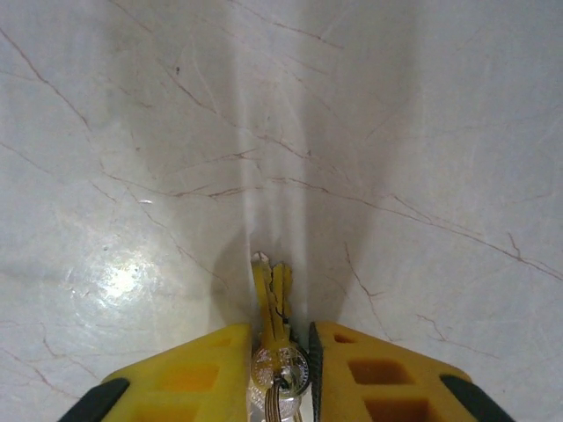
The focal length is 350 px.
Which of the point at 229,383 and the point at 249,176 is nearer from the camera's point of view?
the point at 229,383

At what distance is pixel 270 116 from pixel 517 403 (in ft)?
0.345

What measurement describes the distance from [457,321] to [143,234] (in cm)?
8.7

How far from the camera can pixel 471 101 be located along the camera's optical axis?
82mm

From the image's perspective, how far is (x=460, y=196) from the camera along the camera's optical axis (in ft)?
0.282

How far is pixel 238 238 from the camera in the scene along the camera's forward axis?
0.089 m

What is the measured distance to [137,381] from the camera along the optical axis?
0.063 metres

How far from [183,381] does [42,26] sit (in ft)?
0.284

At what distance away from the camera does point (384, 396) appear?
0.058 metres

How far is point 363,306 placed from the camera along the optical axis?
0.092m

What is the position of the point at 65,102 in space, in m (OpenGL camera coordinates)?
(-0.051, 0.027, -0.083)

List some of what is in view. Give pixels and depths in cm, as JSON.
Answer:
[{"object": "key", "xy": [272, 298], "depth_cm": 9.0}]

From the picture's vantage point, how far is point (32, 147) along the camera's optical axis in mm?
85

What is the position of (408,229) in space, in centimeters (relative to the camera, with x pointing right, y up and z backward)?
(3.3, -0.4, -8.8)

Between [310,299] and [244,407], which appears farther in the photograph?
[310,299]

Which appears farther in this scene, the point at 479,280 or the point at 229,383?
the point at 479,280

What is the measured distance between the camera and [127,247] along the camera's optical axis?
90mm

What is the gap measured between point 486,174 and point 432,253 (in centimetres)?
2.4
